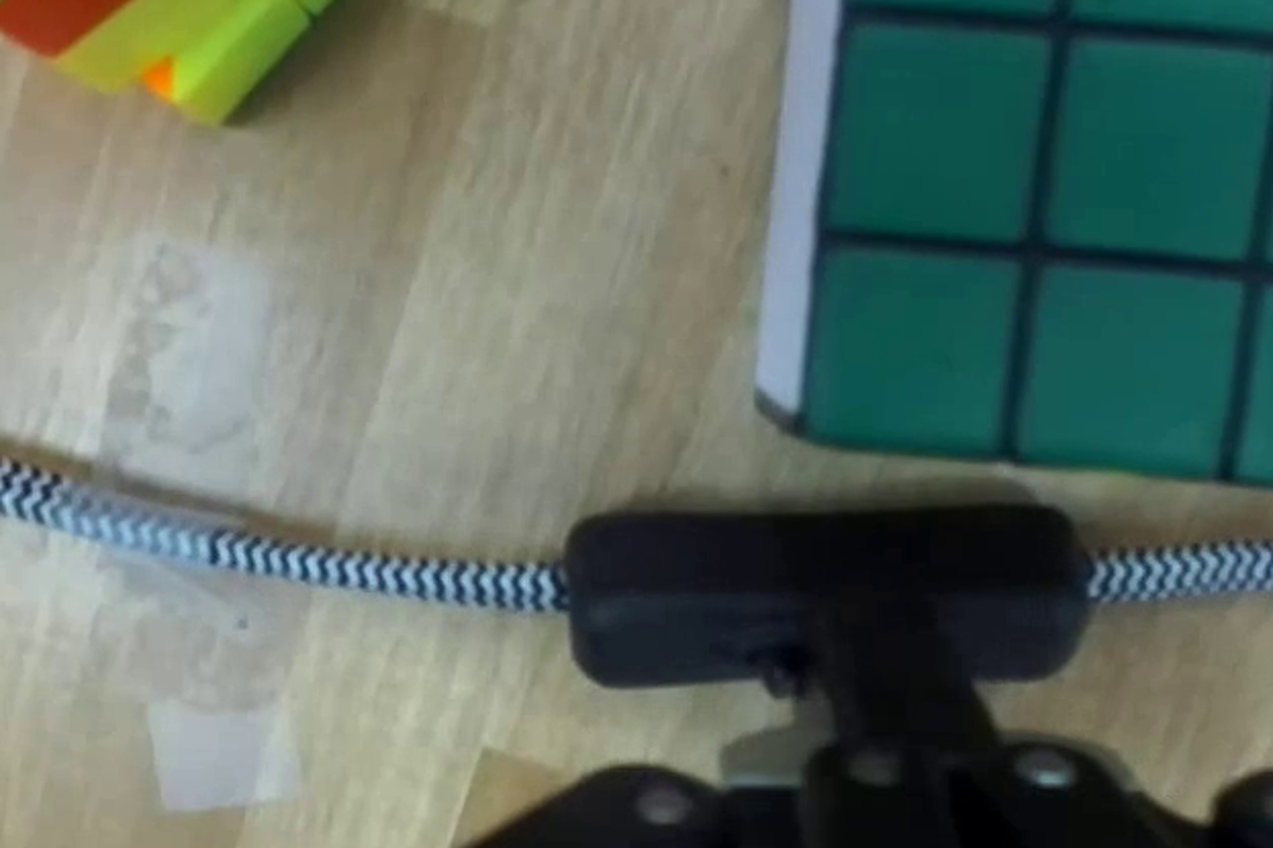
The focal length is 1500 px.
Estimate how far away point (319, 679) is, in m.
0.19
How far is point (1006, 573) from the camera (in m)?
0.17
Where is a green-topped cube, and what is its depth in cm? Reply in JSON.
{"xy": [1163, 150], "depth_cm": 12.4}
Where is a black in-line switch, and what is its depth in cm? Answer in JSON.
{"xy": [681, 601], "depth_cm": 16.7}
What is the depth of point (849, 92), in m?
0.12
